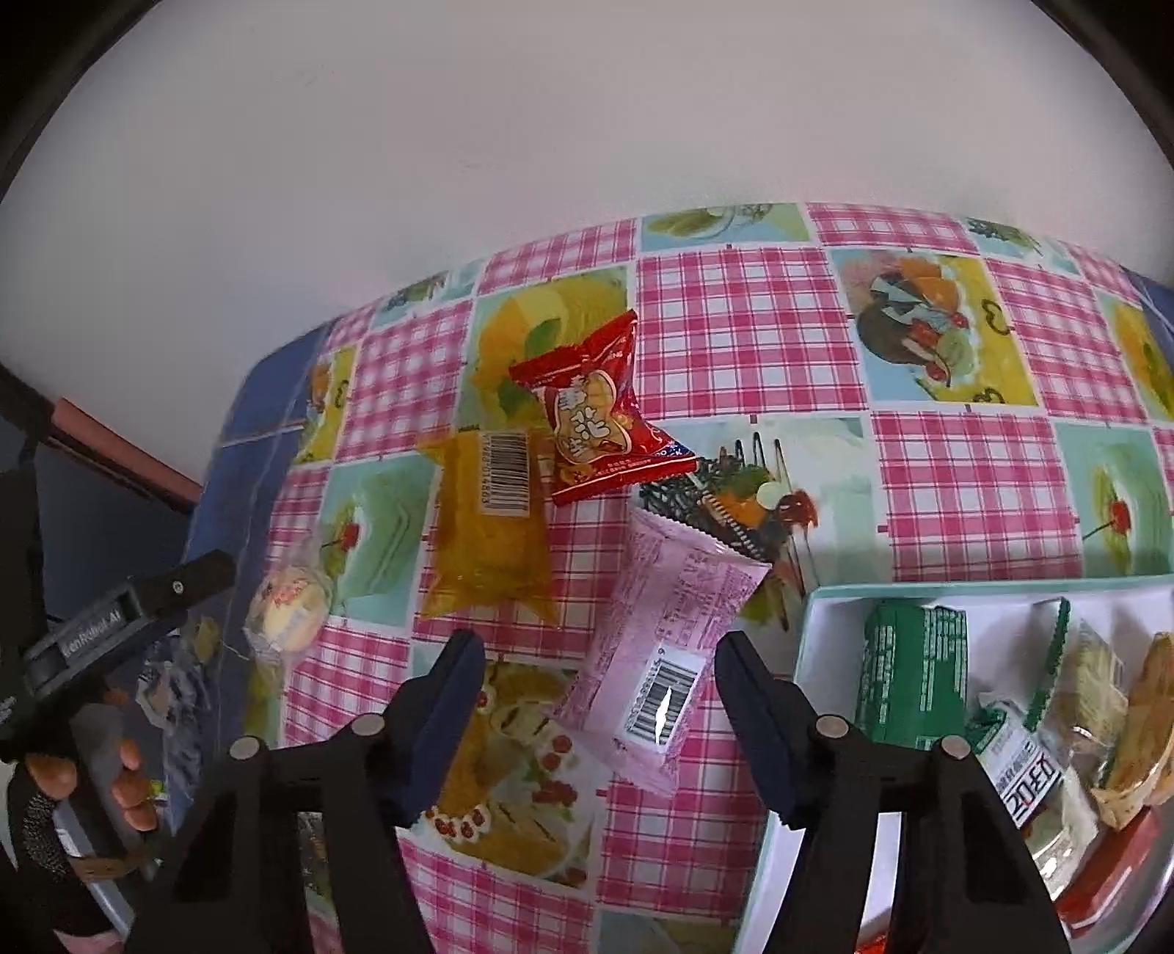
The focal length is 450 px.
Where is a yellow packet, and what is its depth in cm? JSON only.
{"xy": [487, 529], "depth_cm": 19.2}
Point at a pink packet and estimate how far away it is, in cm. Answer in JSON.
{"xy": [660, 646], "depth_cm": 16.1}
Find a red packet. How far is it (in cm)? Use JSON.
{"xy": [602, 418], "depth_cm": 18.7}
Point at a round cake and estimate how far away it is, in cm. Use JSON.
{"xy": [290, 605], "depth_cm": 22.5}
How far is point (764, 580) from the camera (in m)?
0.187
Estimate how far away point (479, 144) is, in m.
0.231
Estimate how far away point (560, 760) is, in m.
0.189
